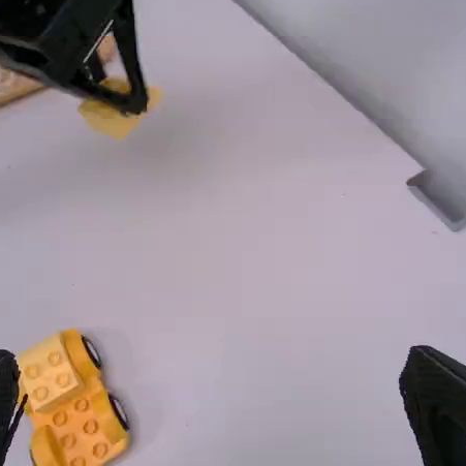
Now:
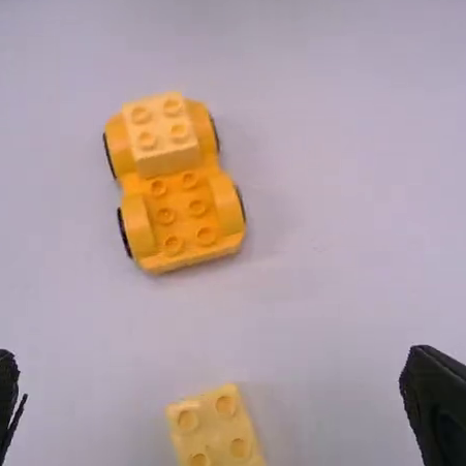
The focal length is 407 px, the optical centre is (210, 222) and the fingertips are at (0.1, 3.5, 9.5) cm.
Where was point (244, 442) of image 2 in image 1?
out of view
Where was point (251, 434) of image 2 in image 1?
out of view
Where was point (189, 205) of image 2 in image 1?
[83, 426]
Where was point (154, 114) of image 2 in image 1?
[42, 367]
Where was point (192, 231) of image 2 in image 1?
[89, 448]
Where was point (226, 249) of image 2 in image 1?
[116, 453]
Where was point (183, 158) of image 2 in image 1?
[70, 394]
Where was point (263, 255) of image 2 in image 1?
[147, 442]
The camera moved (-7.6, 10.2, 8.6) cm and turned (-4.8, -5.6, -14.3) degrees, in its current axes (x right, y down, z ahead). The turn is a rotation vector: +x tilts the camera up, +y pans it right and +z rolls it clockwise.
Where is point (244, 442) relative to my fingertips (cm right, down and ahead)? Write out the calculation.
In image 1: out of view, so can't triangulate
Estimated depth ≈ 16.3 cm
Right of the camera = (x − centre x) × depth ÷ focal length = (244 − 210) × 16.3 ÷ 407 = 1.4 cm
Down from the camera = (y − centre y) × depth ÷ focal length = (442 − 222) × 16.3 ÷ 407 = 8.8 cm
Offset = (right, down, depth) − fingertips = (1.4, 8.8, 16.3) − (0.1, 3.5, 9.5) = (1.3, 5.3, 6.8) cm
Between the fingers? no
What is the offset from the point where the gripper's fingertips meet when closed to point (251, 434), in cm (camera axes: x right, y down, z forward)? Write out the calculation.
In image 1: out of view, so can't triangulate
Estimated depth ≈ 16.4 cm
Right of the camera = (x − centre x) × depth ÷ focal length = (251 − 210) × 16.4 ÷ 407 = 1.7 cm
Down from the camera = (y − centre y) × depth ÷ focal length = (434 − 222) × 16.4 ÷ 407 = 8.5 cm
Offset = (right, down, depth) − fingertips = (1.7, 8.5, 16.4) − (0.1, 3.5, 9.5) = (1.6, 5.0, 6.9) cm
Between the fingers? no
